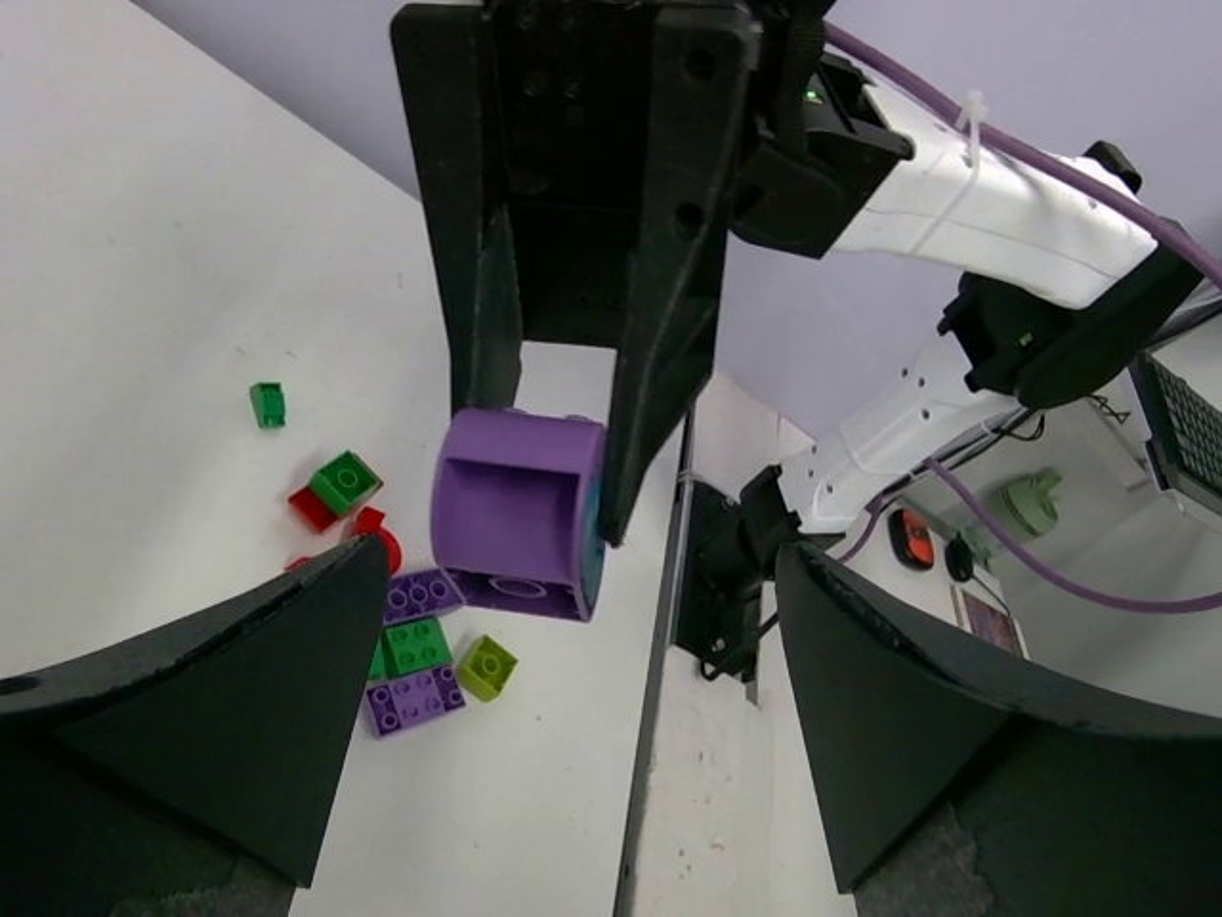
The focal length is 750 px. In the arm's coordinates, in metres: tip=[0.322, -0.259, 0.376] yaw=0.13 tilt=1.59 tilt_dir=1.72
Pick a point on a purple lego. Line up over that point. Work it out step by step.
Purple lego: at (422, 593)
Going straight down, the gripper lands at: (559, 568)
Offset right in the image ~ 0.076 m (as if seen from straight overhead; perspective puts the point's pixel left of the landing spot)
Offset up in the image ~ 0.183 m (as if seen from straight overhead; perspective puts the point's pixel below the landing spot)
Image right, in the arm's axes = (cos(yaw), sin(yaw)) = (cos(0.13), sin(0.13)) = (0.992, 0.130)
Image up, in the arm's axes = (-sin(yaw), cos(yaw)) = (-0.130, 0.992)
Move = offset right * image right + offset up * image up = 0.076 * (0.992, 0.130) + 0.183 * (-0.130, 0.992) = (0.052, 0.191) m
Goal = tip + move = (0.322, -0.259) + (0.052, 0.191) = (0.374, -0.068) m
Distance to move = sqrt(0.052**2 + 0.191**2) = 0.198 m
Lined up before the move (within 0.02 m)? 0.198 >= 0.02, so no
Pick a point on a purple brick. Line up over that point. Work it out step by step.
Purple brick: at (447, 686)
Going straight down, the gripper lands at: (559, 568)
Offset right in the image ~ 0.107 m (as if seen from straight overhead; perspective puts the point's pixel left of the landing spot)
Offset up in the image ~ 0.124 m (as if seen from straight overhead; perspective puts the point's pixel below the landing spot)
Image right, in the arm's axes = (cos(yaw), sin(yaw)) = (cos(0.13), sin(0.13)) = (0.992, 0.130)
Image up, in the arm's axes = (-sin(yaw), cos(yaw)) = (-0.130, 0.992)
Move = offset right * image right + offset up * image up = 0.107 * (0.992, 0.130) + 0.124 * (-0.130, 0.992) = (0.090, 0.137) m
Goal = tip + move = (0.322, -0.259) + (0.090, 0.137) = (0.412, -0.122) m
Distance to move = sqrt(0.090**2 + 0.137**2) = 0.164 m
Lined up before the move (within 0.02 m)? 0.164 >= 0.02, so no
